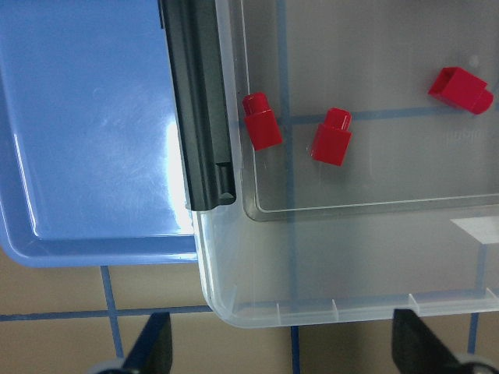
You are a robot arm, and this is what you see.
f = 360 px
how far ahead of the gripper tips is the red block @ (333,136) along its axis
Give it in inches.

Approximately 8.9 in.

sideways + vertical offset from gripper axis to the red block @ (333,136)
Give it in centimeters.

7.0 cm to the right and 8.6 cm up.

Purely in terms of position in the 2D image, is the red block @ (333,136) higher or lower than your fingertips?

Higher.

